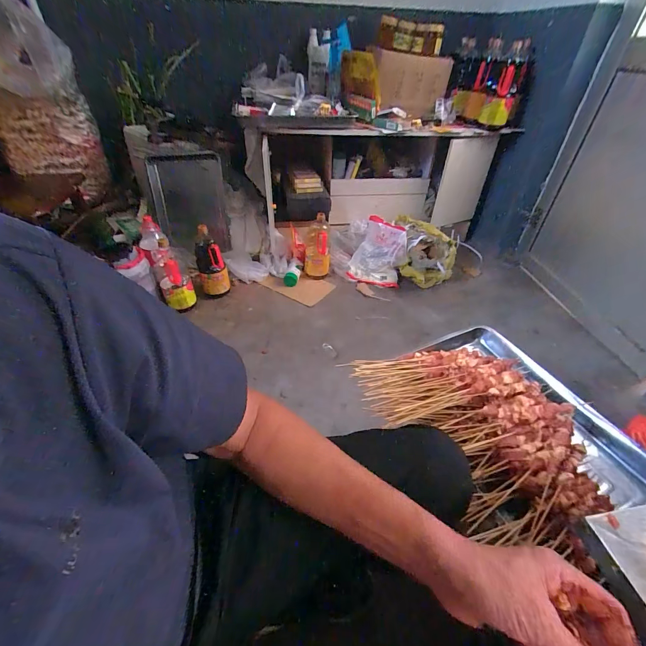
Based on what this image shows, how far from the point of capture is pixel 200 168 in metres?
1.366

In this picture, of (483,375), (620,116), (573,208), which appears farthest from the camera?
(573,208)

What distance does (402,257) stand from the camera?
141.4 cm

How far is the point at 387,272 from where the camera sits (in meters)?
1.443

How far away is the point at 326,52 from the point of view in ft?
3.963

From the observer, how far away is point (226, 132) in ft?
4.168

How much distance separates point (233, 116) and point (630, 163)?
4.749ft

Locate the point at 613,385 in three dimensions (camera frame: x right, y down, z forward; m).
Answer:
(0.919, 0.198, 1.028)

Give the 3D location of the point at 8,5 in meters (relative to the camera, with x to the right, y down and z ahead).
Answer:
(-1.001, -1.012, 1.052)

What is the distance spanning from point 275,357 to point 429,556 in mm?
896

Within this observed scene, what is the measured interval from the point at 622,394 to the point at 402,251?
2.904 feet

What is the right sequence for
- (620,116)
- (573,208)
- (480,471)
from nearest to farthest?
1. (480,471)
2. (620,116)
3. (573,208)

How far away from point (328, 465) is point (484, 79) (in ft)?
5.135

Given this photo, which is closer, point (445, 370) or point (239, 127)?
point (445, 370)

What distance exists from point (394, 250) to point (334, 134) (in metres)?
0.516

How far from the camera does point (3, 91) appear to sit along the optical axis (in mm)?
1125

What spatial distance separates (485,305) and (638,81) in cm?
83.7

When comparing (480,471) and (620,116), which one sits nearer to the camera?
(480,471)

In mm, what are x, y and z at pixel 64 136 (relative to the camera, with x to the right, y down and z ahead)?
(-987, -712, 1258)

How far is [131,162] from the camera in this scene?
1393mm

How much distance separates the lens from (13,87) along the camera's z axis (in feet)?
3.643

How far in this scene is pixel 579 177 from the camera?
4.268 feet

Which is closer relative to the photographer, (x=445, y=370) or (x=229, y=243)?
(x=445, y=370)
